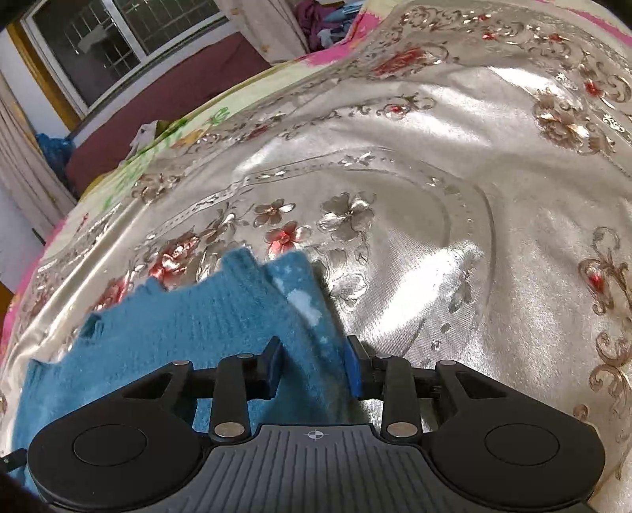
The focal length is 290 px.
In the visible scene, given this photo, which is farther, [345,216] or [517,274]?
[345,216]

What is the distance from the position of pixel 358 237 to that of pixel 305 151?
0.18m

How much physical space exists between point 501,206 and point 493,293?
7.5 cm

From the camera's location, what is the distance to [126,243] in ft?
1.40

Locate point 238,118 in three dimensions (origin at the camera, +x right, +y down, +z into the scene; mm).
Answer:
(-178, -347, 577)

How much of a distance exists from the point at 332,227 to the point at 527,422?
0.20m

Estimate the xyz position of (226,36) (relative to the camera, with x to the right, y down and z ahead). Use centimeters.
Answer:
(-53.0, -136.3, 122.0)

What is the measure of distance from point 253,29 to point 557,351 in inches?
71.49

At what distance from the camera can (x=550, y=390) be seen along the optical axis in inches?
3.83

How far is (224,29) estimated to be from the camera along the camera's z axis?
3.942 feet

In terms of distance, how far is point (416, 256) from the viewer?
177 mm

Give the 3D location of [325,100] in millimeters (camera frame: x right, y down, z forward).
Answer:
(11, -279, 417)

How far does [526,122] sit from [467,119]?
6.3cm

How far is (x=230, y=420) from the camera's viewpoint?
6.1 cm

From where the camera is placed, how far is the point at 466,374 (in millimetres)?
77

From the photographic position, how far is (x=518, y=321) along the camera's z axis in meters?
0.13

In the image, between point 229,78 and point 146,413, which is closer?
point 146,413

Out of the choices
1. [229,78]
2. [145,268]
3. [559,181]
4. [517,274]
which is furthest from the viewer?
[229,78]

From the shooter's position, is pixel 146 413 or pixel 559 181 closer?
pixel 146 413

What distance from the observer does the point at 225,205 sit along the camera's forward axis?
344 mm

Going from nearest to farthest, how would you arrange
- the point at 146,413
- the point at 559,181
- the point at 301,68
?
the point at 146,413
the point at 559,181
the point at 301,68

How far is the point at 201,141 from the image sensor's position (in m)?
0.58

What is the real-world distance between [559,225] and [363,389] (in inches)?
6.82
